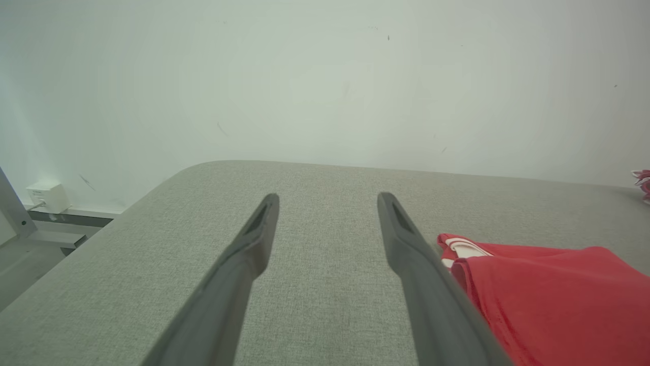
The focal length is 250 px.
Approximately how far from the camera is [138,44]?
571 millimetres

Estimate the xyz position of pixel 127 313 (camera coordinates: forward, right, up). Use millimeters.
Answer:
(211, -176, -106)

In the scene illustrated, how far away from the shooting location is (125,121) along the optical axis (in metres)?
0.655

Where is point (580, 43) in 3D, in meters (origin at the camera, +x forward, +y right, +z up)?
(0.522, 0.572, 0.338)

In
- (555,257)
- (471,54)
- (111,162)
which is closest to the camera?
(555,257)

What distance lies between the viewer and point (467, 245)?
253 mm

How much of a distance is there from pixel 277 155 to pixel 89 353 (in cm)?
54.6

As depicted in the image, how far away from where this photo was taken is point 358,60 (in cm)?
56.4

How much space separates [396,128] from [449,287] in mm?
611

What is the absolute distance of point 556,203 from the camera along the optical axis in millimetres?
395

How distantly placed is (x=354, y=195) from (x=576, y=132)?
66.1 centimetres

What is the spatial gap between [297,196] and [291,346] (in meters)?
0.215

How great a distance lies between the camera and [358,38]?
54.5cm

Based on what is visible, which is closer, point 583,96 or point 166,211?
point 166,211

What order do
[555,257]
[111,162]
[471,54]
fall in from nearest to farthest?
[555,257] → [471,54] → [111,162]

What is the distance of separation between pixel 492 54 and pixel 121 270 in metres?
0.768

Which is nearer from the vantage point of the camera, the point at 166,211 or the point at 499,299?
the point at 499,299

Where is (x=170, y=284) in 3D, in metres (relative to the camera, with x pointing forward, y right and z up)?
(0.237, -0.152, -0.089)

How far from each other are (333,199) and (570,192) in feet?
1.473

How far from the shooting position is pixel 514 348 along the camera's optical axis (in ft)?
0.577

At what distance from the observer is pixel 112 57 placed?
585mm

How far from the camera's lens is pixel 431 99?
0.594 m

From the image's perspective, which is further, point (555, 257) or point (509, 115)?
point (509, 115)
